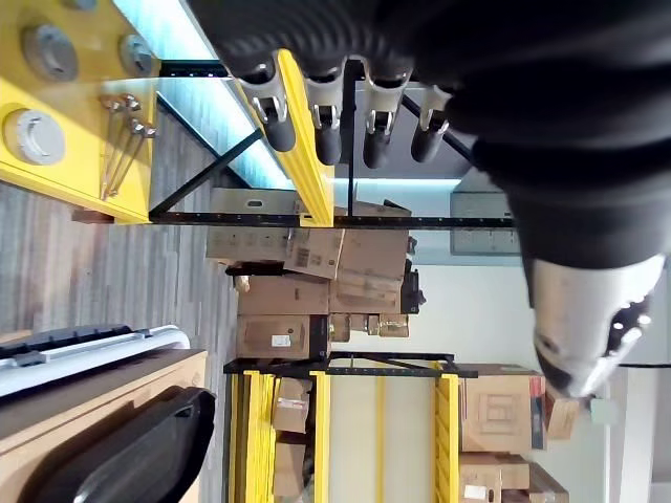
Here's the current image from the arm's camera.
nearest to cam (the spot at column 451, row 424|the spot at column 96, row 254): The spot at column 96, row 254.
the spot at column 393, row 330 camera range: 1.766 m.
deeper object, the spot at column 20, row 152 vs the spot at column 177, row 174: The spot at column 177, row 174.
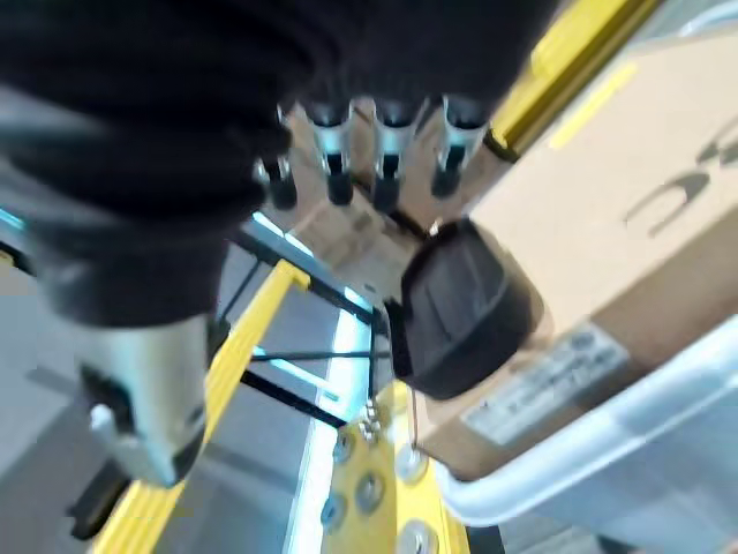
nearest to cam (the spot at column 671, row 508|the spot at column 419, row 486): The spot at column 671, row 508.
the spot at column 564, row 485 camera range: 0.245 m.
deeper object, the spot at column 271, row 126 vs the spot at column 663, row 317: The spot at column 663, row 317.
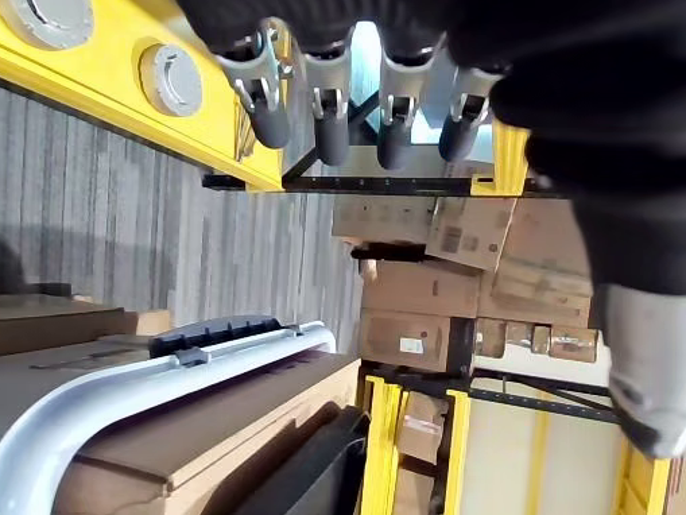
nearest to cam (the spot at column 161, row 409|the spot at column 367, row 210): The spot at column 161, row 409.
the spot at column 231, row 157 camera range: 0.718 m.
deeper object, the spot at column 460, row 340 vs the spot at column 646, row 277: The spot at column 460, row 340.
